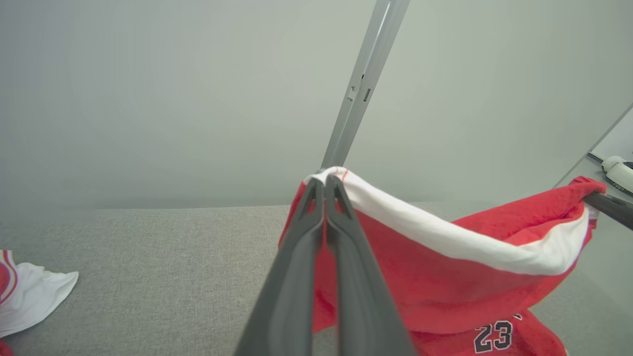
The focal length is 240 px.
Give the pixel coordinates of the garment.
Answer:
(444, 266)

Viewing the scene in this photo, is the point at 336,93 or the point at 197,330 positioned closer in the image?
the point at 197,330

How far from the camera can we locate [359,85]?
0.604 m

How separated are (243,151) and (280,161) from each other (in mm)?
107

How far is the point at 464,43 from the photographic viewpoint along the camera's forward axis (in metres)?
0.604

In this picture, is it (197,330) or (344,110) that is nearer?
(197,330)

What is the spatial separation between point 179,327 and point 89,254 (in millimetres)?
137

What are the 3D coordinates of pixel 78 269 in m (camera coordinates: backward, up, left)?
(-0.240, -0.104, 0.249)

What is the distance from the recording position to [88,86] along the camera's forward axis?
436 mm

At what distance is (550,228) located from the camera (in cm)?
17.7

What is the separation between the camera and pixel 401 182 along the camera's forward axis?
0.878 m

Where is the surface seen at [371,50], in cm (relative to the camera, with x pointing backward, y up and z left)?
(-56.0, 28.1, -13.1)

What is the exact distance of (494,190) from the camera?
1.053 m

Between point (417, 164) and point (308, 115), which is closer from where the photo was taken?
point (308, 115)

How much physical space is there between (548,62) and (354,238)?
1.001 m

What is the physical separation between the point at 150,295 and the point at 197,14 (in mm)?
448

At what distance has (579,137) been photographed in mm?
971

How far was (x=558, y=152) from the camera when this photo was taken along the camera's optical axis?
0.996m
